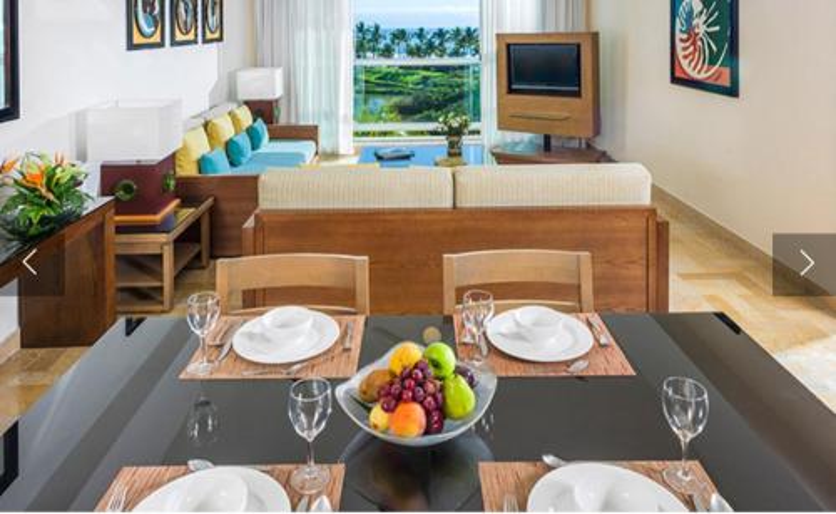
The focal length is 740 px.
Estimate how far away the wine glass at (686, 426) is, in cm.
115.3
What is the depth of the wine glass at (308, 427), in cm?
114.6
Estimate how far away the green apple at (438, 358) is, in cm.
127.9
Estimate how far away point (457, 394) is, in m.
1.219
